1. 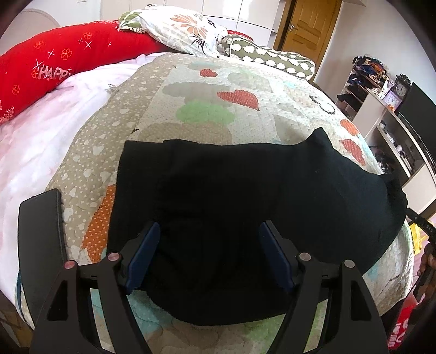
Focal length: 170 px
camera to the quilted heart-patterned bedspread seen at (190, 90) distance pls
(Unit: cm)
approximately 31.1 centimeters
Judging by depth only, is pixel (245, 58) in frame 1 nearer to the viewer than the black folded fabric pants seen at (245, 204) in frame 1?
no
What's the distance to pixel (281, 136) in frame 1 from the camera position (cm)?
approximately 25.5 centimeters
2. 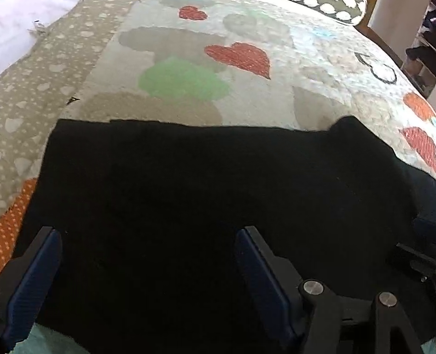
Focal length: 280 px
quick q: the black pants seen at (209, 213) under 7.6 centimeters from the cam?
no
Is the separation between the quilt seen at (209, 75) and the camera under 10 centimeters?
no
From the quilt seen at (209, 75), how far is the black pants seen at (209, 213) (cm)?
approximately 19.4 centimeters
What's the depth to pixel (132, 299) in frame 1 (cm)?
approximately 10.0 centimeters
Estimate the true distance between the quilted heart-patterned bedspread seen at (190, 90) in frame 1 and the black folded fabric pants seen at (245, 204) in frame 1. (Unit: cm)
approximately 27.4 centimeters
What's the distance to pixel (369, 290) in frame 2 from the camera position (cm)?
approximately 16.4 centimeters
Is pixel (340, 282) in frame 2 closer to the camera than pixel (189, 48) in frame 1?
yes
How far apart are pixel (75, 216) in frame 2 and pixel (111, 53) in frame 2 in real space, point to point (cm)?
approximately 23.1 centimeters
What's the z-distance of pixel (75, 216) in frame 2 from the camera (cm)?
approximately 13.4 centimeters
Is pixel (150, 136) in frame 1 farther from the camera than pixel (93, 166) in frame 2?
yes
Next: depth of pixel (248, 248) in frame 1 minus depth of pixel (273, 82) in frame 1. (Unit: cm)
approximately -28.7 centimeters
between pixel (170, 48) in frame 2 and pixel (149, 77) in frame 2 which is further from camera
pixel (170, 48) in frame 2
